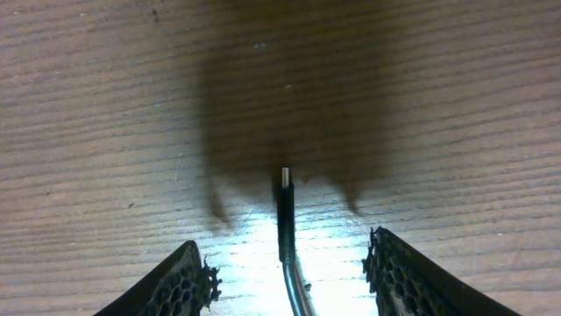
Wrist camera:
Say the depth of pixel (74, 74). Measure in centimetres. 10
Say the depth of pixel (134, 53). Measure in centimetres. 10
Say the depth of pixel (408, 182). Measure in centimetres. 11
Say the depth of pixel (434, 48). Measure in centimetres. 10
Say the depth of pixel (23, 107). Measure in centimetres. 11
Say the depth of pixel (261, 273). Measure in centimetres. 12
